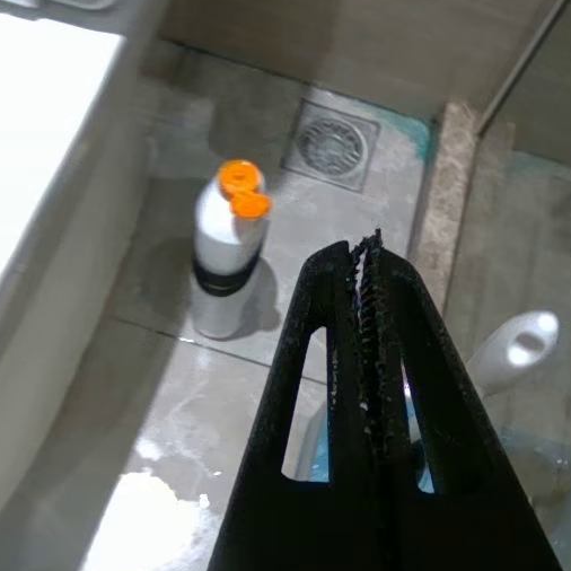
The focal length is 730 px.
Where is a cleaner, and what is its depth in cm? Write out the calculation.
Location: (233, 204)
Edges: (194, 244), (260, 253)
Size in the image = √((260 − 194)² + (253 − 244)²) = 67 px
Real size ≈ 5.5 cm
Depth = focal length × real size / size in the image = 730 × 5.5 / 67 = 59.9 cm
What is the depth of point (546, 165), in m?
0.87
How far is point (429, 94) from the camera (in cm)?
86.0
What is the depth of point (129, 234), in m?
0.81
